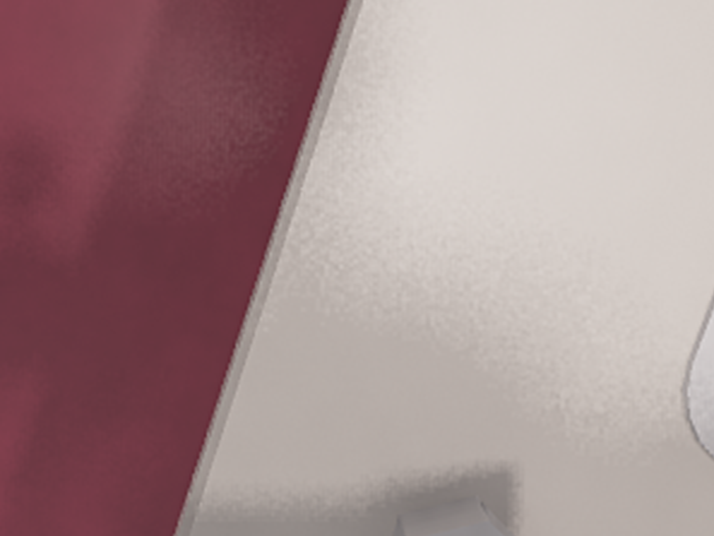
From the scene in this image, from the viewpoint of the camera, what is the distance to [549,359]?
0.21m

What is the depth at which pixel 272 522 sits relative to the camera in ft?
0.70

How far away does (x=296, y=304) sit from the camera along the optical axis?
0.21 m

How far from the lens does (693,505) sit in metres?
0.22

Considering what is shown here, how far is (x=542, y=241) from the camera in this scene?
212 millimetres

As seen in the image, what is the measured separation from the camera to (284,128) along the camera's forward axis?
1028 millimetres
